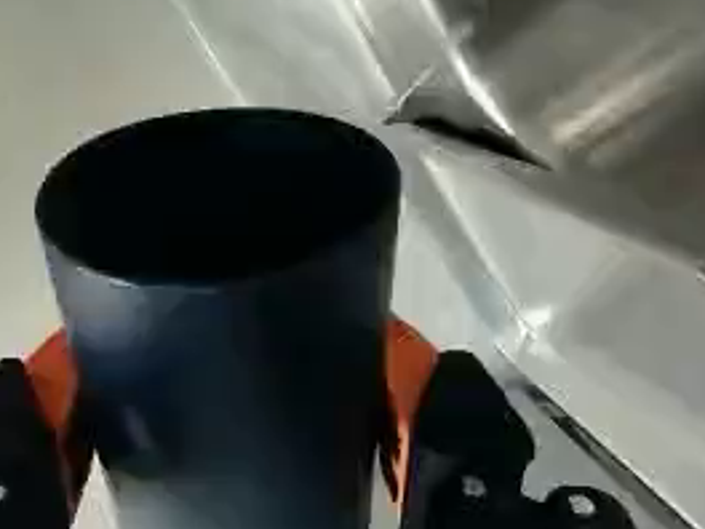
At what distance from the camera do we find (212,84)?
43.5cm

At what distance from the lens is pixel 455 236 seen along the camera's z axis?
49.6 cm

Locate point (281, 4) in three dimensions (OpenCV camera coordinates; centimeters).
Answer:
(-4.6, -17.1, 40.7)

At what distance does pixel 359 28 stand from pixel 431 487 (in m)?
0.339

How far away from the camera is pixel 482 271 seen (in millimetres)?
510

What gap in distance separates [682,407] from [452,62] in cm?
21.9

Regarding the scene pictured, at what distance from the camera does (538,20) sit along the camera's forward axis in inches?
12.63

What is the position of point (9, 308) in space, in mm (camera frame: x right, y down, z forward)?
(-259, 35, 450)

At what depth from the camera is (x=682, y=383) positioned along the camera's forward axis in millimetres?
370

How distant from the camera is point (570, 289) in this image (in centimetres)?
44.7

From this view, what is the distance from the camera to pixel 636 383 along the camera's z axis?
0.416 meters

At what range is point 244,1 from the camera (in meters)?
0.401

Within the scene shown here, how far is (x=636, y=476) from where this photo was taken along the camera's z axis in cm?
42.5

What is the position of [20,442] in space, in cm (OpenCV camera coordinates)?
(-6.5, 3.5, 11.9)
